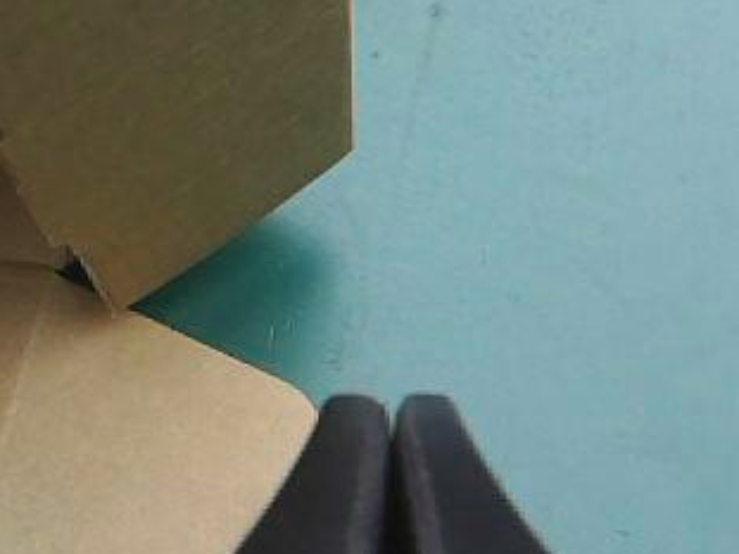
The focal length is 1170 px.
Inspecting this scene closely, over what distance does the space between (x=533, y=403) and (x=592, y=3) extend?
195mm

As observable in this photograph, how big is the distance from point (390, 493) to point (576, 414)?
1.043ft

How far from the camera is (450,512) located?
0.10 m

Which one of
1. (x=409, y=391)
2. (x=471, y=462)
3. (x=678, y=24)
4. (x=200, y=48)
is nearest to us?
(x=471, y=462)

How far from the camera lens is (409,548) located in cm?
9.6

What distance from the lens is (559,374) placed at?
0.42m

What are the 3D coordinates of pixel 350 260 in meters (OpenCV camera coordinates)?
(-0.007, -0.006, 0.431)

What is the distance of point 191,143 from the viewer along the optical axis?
330 millimetres

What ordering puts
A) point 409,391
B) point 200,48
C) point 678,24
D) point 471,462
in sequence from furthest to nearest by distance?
point 678,24
point 409,391
point 200,48
point 471,462

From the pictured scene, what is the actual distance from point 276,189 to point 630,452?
0.15m

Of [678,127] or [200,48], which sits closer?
[200,48]

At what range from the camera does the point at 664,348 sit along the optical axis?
426 millimetres

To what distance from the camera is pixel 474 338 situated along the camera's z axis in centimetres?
42.0

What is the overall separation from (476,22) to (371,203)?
0.11 meters

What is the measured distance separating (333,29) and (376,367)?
13.0 cm

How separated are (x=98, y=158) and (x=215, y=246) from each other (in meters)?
0.09

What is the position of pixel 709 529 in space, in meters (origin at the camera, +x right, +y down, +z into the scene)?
(0.111, 0.082, 0.395)

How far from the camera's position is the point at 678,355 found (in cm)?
42.5

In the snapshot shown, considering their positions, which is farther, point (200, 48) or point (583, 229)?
point (583, 229)

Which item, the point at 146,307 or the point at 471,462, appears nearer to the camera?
the point at 471,462

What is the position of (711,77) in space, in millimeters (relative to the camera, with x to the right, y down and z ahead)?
(145, -85, 493)

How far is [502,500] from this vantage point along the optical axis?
3.88 inches

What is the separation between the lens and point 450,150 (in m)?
0.46
